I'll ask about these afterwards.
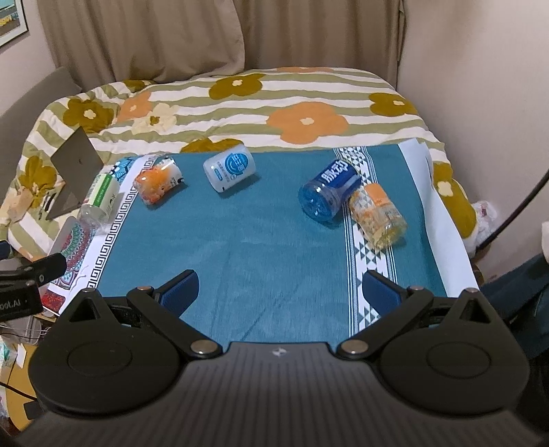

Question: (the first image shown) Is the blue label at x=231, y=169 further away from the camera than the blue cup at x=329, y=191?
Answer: Yes

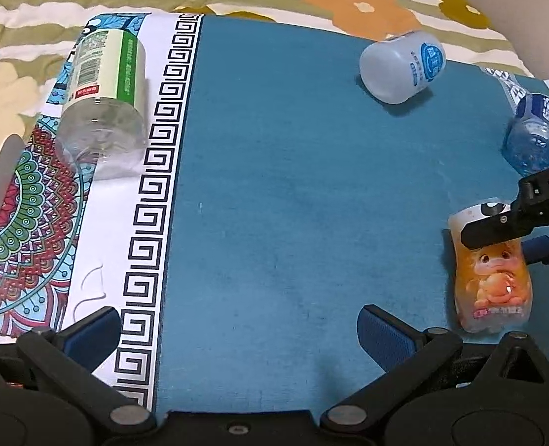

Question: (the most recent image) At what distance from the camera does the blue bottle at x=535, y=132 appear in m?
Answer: 0.300 m

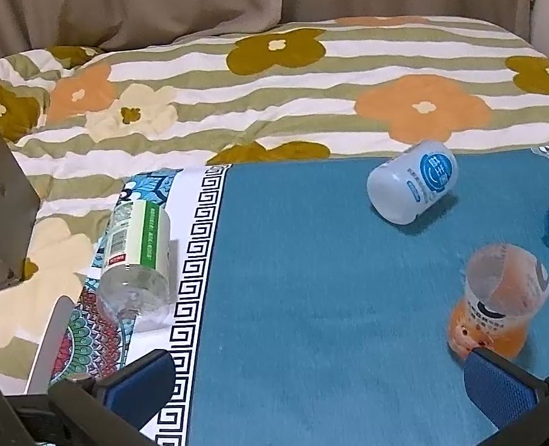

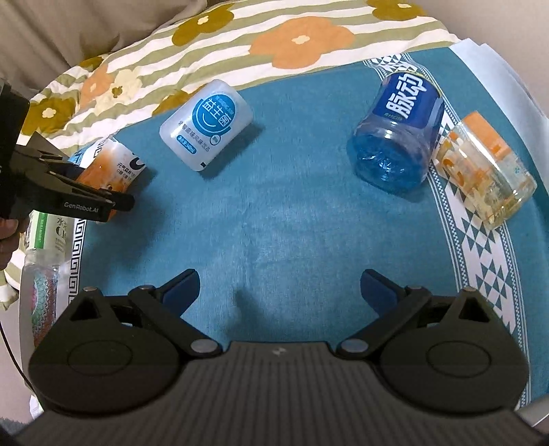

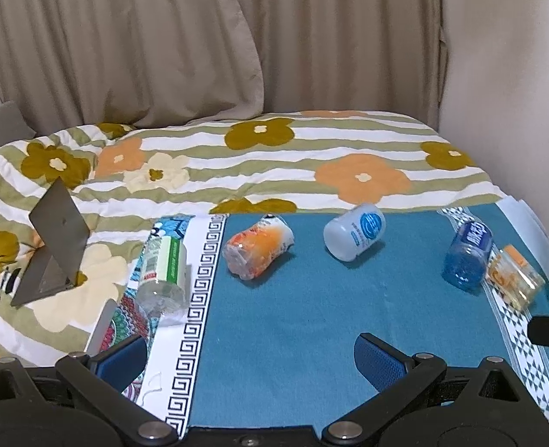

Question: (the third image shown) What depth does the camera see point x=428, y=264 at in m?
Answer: 0.390 m

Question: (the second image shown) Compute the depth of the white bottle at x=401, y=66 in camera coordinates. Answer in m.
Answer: 0.288 m

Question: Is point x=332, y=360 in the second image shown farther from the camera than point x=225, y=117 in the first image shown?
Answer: No

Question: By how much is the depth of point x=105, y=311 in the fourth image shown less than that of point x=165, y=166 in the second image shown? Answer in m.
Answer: 0.201 m

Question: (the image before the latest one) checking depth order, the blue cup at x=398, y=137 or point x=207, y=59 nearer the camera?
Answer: The blue cup at x=398, y=137

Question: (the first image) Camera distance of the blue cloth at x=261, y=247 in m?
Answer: 0.371 m

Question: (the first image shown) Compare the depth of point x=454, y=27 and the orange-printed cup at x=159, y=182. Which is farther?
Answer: Point x=454, y=27

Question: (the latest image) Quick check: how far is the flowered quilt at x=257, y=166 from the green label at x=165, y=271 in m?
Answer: 0.719 m

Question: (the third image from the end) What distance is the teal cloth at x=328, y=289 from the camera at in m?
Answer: 0.387 m

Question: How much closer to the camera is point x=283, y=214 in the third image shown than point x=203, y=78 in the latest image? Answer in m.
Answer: 0.891 m

